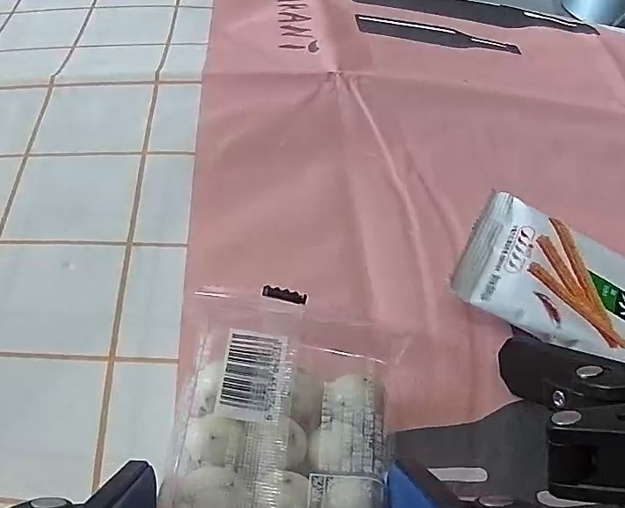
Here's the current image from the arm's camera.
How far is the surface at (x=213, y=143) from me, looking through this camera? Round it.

around 10 in

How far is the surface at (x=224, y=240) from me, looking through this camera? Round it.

around 9 in

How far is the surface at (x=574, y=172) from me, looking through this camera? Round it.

around 11 in

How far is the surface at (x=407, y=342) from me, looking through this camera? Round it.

around 8 in

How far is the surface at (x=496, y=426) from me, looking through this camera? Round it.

around 7 in

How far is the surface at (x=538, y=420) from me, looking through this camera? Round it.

around 8 in

